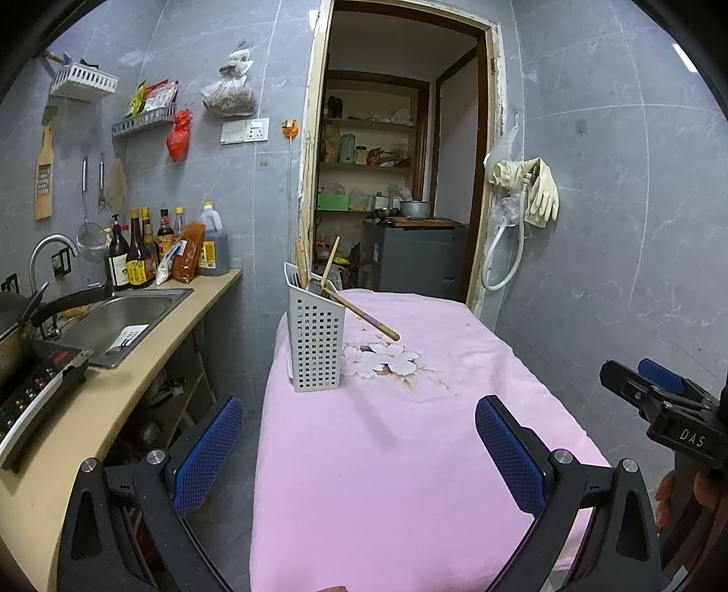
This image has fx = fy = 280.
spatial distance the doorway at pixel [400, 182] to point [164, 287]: 197.6 centimetres
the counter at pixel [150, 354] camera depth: 41.2 centimetres
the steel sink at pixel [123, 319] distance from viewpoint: 66.4 centimetres
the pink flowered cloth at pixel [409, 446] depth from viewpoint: 31.5 centimetres
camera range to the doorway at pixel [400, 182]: 212.3 centimetres
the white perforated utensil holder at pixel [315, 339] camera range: 37.0 centimetres
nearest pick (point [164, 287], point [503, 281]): Point [164, 287]
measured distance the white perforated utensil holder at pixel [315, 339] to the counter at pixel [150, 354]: 33.6 centimetres
